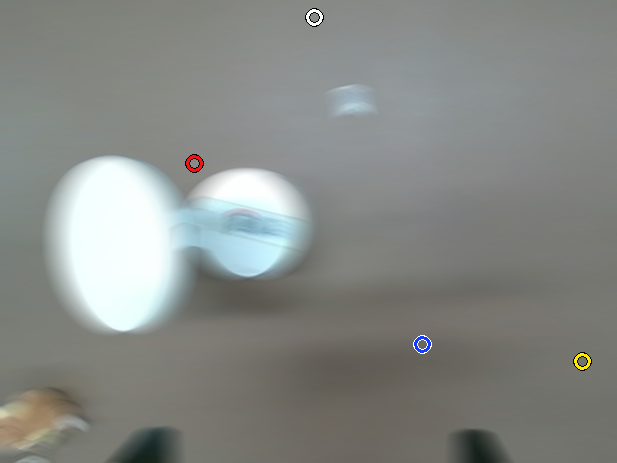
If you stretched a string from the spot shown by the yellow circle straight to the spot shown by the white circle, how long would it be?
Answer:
roughly 0.484 m
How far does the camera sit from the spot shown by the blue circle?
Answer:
roughly 0.551 m
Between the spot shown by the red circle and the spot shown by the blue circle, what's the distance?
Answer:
roughly 0.332 m
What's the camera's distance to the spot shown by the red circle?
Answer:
roughly 0.567 m
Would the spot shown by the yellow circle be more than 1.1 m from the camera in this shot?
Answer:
no
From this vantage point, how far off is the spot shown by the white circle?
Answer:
roughly 0.534 m
